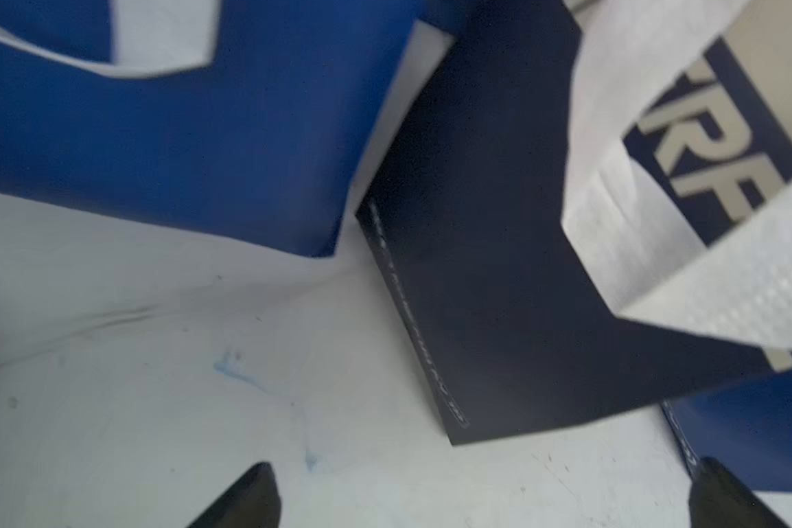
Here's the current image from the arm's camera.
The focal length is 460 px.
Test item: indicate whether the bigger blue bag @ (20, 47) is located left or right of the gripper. Left, no doubt.
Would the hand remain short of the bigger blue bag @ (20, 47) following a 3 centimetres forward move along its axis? yes
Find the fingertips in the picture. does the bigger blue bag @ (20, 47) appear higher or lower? In the picture, the bigger blue bag @ (20, 47) appears higher than the fingertips.
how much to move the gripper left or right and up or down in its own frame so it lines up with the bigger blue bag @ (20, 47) You'd move 9.7 centimetres to the left and 7.4 centimetres up.
